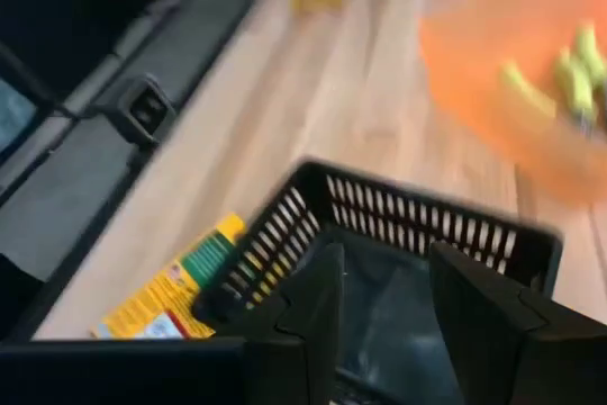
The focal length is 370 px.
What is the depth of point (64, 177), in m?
1.678
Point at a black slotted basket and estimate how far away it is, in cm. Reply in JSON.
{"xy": [333, 206], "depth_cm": 24.8}
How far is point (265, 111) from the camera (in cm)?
36.0
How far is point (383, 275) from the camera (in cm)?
23.5
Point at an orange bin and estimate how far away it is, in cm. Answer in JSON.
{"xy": [478, 33], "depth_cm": 38.1}
